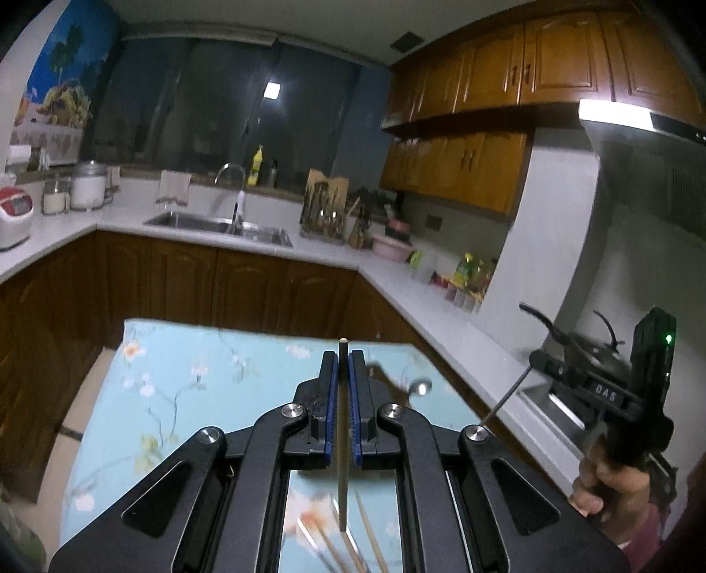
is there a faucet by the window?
yes, there's a curved metal faucet in front of the window.
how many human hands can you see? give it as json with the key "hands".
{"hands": 1}
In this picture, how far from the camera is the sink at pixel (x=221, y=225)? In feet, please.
~4.9 ft.
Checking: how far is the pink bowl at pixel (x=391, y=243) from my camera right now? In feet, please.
~5.7 ft.
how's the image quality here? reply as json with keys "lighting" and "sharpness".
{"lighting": "dim", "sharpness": "a bit soft"}
